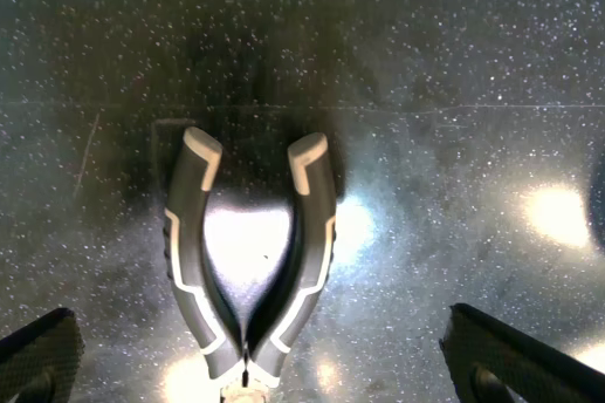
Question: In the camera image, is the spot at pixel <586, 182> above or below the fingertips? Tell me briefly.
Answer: The spot at pixel <586, 182> appears above the fingertips in the camera image.

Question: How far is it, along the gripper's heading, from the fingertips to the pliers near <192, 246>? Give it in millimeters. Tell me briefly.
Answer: 29 mm from the fingertips.

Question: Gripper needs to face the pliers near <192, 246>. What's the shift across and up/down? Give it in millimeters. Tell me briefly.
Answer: Roughly 21 mm to the left and 6 mm up.

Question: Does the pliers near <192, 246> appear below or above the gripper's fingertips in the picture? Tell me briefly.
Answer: In the picture, the pliers near <192, 246> is above the gripper's fingertips.

